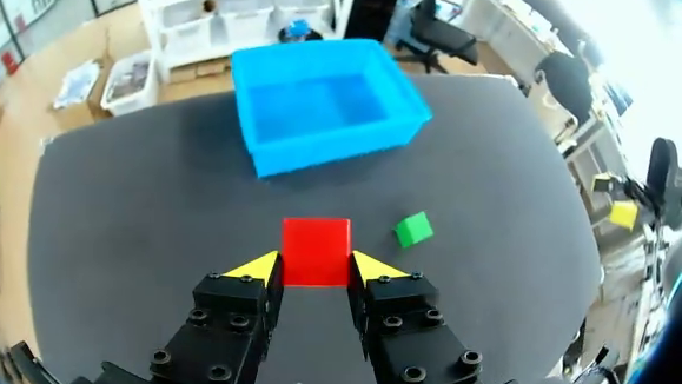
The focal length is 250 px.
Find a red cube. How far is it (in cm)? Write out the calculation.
Location: (316, 251)
Edges: (280, 253), (350, 253)
Apparent size = 350 - 280 = 70 px
Physical size: about 3.2 cm
Distance from the camera = focal length * physical size / apparent size = 250 * 3.2 / 70 = 11.4 cm
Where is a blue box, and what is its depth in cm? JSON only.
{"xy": [329, 143], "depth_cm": 27.6}
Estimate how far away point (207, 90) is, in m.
1.318
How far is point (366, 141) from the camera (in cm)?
30.2
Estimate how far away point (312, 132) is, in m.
0.339
